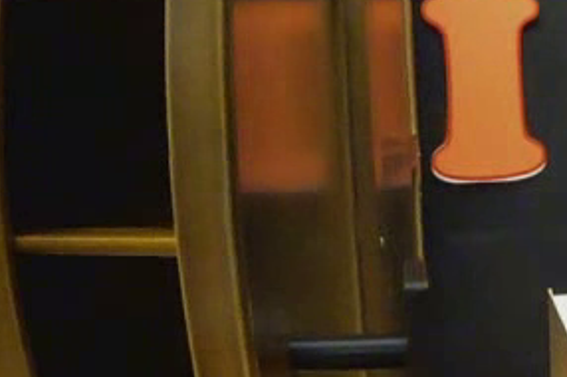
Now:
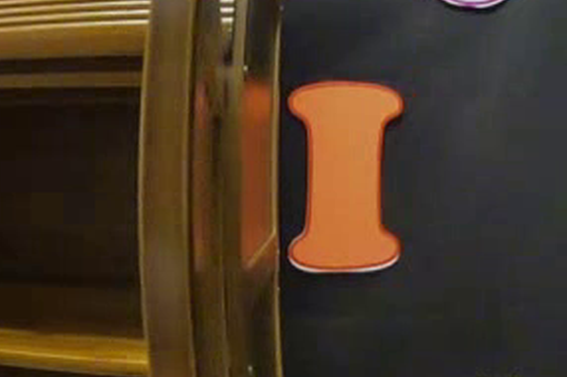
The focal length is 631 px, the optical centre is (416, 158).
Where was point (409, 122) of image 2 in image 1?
[546, 25]
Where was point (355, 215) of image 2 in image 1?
[498, 122]
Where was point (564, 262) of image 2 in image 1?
out of view
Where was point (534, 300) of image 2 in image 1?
out of view
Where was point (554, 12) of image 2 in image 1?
out of view
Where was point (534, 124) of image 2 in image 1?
out of view
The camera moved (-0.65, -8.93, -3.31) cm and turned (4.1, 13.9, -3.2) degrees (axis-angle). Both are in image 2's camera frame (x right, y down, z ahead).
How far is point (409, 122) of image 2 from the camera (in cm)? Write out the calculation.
Same point in image 1: (546, 25)
Lens distortion: too large to triangulate
Depth ≈ 101.8 cm
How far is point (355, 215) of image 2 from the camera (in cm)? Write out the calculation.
Same point in image 1: (498, 122)
Lens distortion: too large to triangulate
Depth ≈ 99.2 cm
